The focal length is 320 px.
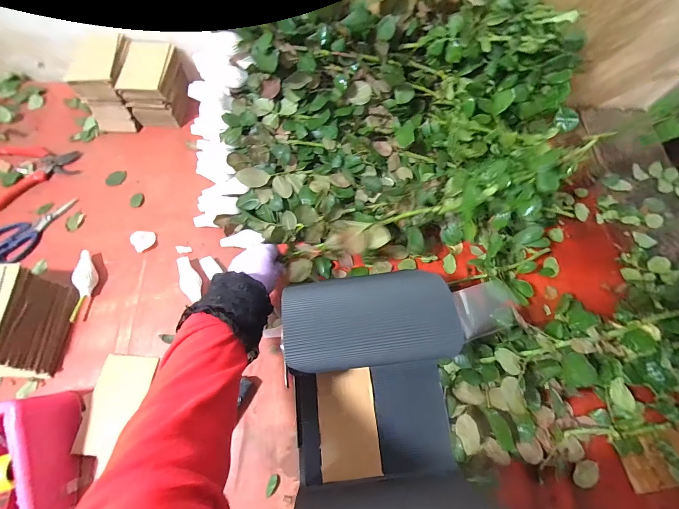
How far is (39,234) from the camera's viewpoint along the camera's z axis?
23.31 inches

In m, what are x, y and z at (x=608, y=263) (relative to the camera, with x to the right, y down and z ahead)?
(0.527, 0.018, 0.628)

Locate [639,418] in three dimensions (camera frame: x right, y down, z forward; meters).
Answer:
(0.472, 0.258, 0.506)

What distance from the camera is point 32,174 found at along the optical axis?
2.105ft

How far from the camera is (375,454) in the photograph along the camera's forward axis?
0.439m

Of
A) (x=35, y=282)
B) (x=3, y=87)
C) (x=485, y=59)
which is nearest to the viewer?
(x=35, y=282)

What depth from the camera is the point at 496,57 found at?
0.562 meters

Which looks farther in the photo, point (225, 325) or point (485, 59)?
point (485, 59)

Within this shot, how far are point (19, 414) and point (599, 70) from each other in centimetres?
118.4

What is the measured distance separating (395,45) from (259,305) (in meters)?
0.512

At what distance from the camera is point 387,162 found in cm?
60.1

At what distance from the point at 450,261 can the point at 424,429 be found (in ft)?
0.976

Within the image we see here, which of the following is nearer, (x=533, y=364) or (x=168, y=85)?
(x=533, y=364)

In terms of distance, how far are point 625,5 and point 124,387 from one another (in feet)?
3.563

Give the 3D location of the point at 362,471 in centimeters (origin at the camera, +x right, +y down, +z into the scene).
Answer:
(3.1, 29.2, 43.1)

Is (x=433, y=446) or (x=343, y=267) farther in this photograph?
(x=343, y=267)

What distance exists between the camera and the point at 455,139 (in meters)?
0.609

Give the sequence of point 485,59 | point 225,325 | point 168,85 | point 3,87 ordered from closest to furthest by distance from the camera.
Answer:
point 225,325
point 485,59
point 168,85
point 3,87

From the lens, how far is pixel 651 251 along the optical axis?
0.635 m

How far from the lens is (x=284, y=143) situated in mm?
581

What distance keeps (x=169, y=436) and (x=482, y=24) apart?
68.7 centimetres

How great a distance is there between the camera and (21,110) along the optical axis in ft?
2.277

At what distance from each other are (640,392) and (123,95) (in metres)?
1.064
